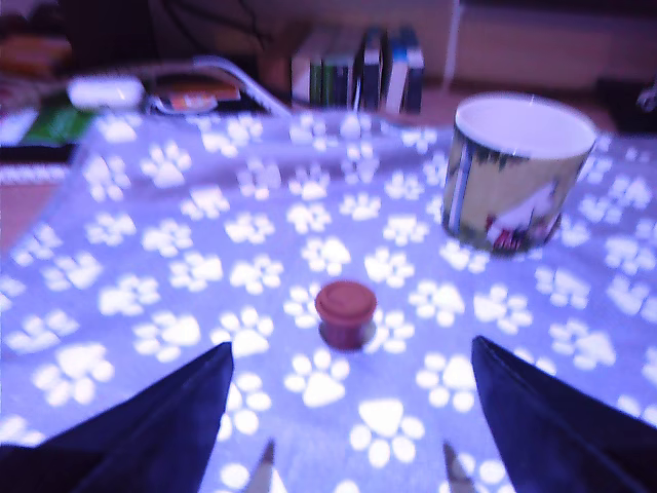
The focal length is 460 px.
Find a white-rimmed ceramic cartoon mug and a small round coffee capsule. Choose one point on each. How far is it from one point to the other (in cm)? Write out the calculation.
White-rimmed ceramic cartoon mug: at (515, 173), depth ≈ 26.6 cm
Small round coffee capsule: at (345, 311), depth ≈ 22.5 cm
Offset in the image plane ≈ 12.4 cm
Depth offset = 26.6 − 22.5 = 4.1 cm
Distance = √(offset in the image plane² + depth offset²) = √(12.4² + 4.1²) = 13.1 cm
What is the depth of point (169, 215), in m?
0.33
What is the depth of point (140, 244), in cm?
30.6
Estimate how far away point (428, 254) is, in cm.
30.8
